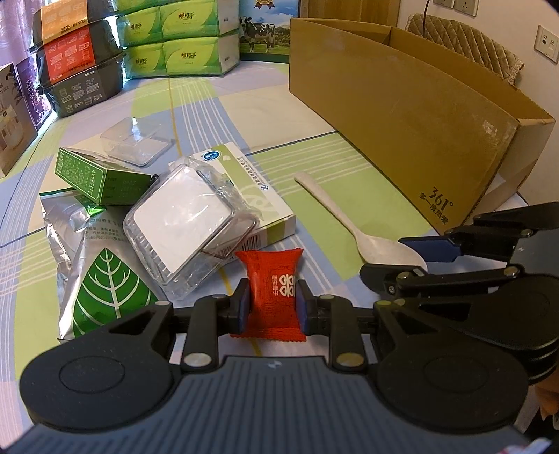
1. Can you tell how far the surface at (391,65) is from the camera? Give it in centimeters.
~18.2 cm
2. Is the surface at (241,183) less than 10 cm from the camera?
No
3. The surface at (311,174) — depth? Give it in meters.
~0.257 m
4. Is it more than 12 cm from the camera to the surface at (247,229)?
Yes
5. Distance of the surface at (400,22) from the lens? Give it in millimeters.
~662 mm
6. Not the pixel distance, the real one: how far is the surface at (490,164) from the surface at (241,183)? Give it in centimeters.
~19.4 cm
